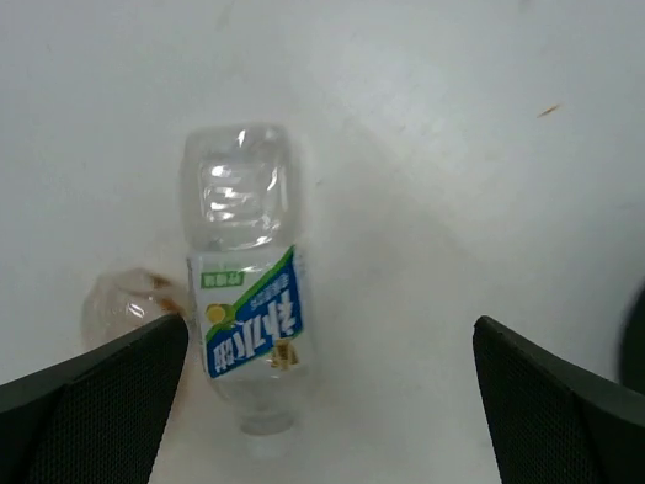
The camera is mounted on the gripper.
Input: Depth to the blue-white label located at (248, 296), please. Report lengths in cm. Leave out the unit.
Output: 24.4
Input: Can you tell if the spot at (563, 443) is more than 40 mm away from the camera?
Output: Yes.
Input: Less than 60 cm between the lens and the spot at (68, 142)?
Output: Yes.
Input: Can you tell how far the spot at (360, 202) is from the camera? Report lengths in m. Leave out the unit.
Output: 0.297
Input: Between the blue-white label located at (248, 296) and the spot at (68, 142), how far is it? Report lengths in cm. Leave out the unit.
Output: 15.7
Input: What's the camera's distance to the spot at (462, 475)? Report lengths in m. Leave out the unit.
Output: 0.318
